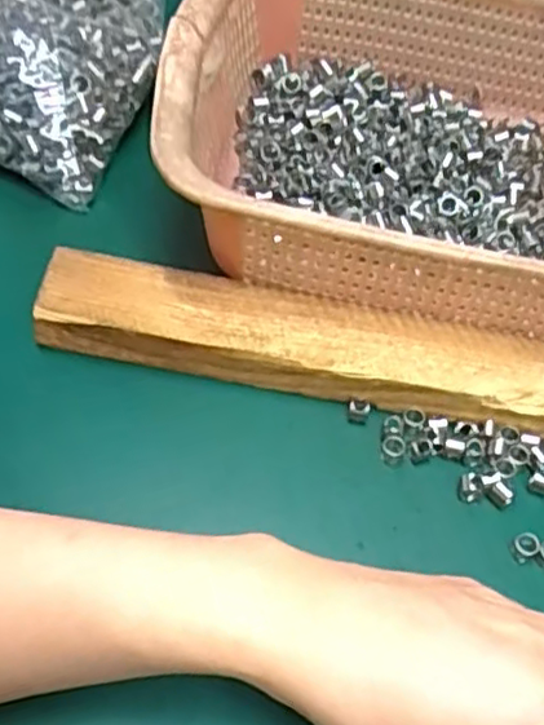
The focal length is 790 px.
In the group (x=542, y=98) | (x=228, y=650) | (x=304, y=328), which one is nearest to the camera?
(x=228, y=650)

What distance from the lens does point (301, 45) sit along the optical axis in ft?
1.55

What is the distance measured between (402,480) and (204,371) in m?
0.10

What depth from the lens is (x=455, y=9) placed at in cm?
45.2

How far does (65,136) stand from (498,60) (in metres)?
0.24

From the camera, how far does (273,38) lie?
1.541ft

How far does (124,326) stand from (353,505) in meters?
0.13

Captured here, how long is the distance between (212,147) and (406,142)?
107 mm

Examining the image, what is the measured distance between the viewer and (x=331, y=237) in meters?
0.33

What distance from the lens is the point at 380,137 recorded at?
443mm

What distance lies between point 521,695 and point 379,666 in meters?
0.04

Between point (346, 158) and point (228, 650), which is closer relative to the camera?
point (228, 650)

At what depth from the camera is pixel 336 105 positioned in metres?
0.46

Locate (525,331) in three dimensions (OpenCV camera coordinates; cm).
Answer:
(11.7, -1.4, 36.1)

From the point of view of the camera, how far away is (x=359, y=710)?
0.706ft

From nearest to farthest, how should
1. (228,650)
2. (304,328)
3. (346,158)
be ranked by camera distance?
1. (228,650)
2. (304,328)
3. (346,158)

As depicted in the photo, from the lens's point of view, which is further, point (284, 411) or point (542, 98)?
point (542, 98)

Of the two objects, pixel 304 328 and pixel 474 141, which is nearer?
pixel 304 328

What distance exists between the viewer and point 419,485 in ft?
1.10

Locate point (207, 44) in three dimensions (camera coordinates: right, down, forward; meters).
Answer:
(-0.028, -0.143, 0.391)

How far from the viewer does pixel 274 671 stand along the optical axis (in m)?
0.22

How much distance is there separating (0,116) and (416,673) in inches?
13.64

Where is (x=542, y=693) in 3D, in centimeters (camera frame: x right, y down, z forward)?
(8.0, 9.8, 21.7)
